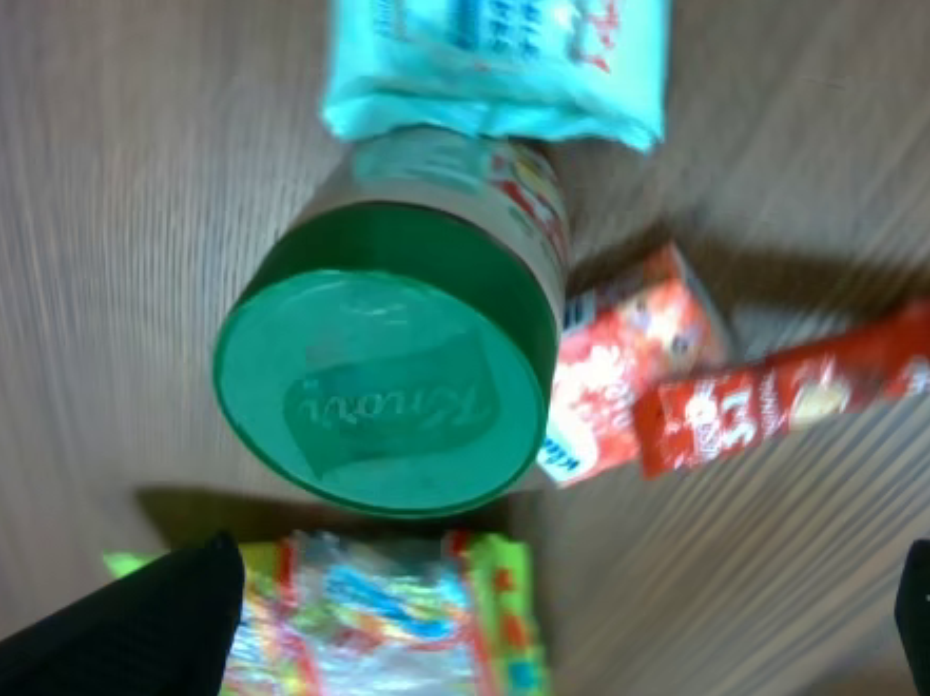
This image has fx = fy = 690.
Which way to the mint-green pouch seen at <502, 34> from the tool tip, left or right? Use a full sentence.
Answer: To reach the mint-green pouch seen at <502, 34>, the hand has to go left.
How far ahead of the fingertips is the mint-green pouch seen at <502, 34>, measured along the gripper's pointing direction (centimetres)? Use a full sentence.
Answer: Counting only the direction the gripper points, the mint-green pouch seen at <502, 34> is ahead of the jaw tips by 7.9 cm.
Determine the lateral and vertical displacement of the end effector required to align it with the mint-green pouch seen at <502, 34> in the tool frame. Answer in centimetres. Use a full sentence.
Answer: Aligning the claw with the mint-green pouch seen at <502, 34> in gripper coordinates takes 1.4 cm to the left and 6.6 cm up.
